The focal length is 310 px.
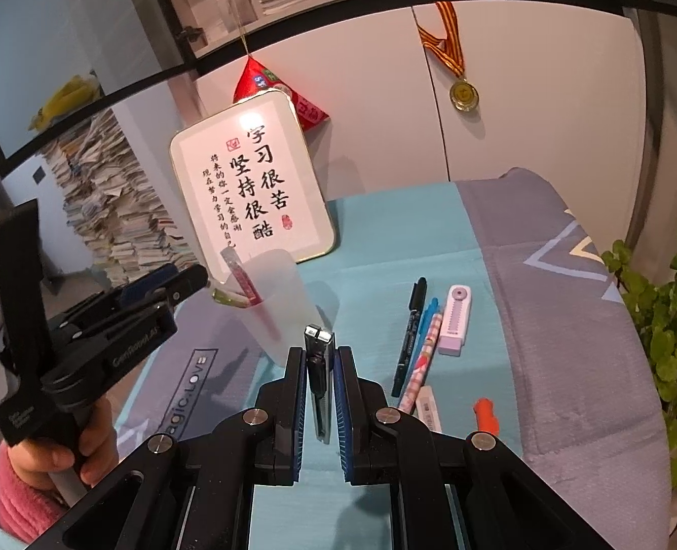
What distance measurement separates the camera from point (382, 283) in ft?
1.179

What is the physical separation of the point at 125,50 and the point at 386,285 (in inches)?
30.83

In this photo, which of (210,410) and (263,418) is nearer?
(263,418)

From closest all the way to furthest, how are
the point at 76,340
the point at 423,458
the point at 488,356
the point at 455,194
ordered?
the point at 423,458
the point at 76,340
the point at 488,356
the point at 455,194

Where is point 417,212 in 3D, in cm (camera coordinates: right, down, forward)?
(11.7, -9.1, 44.5)

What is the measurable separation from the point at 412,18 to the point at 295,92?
28.2 centimetres

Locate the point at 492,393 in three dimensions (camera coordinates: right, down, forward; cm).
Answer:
(13.0, 9.8, 22.6)

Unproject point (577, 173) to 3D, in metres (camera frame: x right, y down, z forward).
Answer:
(0.564, -0.235, 0.544)

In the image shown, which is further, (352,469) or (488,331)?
(488,331)

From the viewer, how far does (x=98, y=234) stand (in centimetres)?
117.6

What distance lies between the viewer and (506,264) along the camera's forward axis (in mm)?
321

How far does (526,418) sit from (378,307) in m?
0.192

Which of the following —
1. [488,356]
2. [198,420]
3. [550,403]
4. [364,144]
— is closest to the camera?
[550,403]

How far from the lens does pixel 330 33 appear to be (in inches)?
18.95

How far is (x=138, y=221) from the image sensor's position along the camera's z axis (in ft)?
3.379

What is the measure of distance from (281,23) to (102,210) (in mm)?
1081

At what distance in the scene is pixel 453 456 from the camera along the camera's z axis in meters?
0.068

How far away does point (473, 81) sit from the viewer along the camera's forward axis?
19.25 inches

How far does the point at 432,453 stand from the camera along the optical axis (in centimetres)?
6.5

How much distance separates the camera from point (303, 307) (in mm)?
273

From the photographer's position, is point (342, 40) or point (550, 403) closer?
point (550, 403)

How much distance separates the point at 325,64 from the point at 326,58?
0.045 feet

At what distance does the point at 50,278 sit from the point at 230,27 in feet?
11.506
